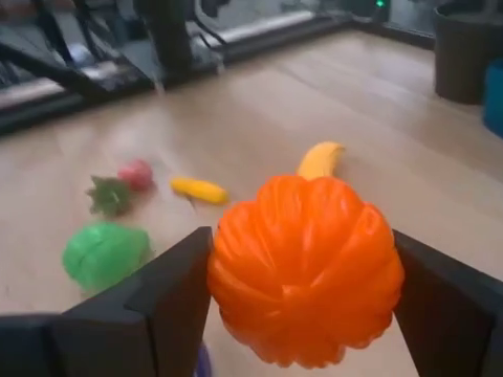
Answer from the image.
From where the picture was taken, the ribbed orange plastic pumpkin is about 75 millimetres away.
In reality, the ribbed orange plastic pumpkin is 47 millimetres wide.
